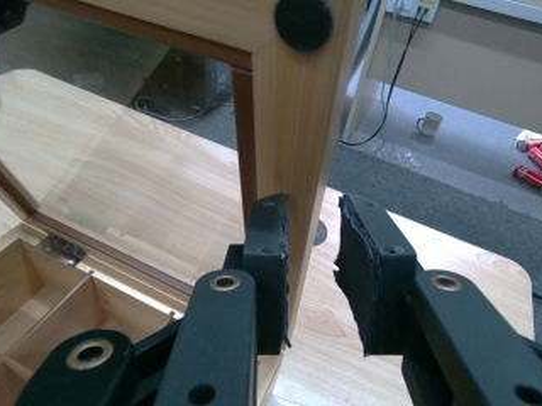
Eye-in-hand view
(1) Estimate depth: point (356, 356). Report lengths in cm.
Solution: around 31.9 centimetres
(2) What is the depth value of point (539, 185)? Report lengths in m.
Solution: around 1.655 metres
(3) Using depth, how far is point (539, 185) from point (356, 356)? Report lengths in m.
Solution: around 1.790 metres
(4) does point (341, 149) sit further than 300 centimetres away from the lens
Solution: no
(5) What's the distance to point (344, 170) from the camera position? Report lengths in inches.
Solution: around 62.7 inches
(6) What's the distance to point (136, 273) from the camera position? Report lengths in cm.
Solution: around 26.8 centimetres
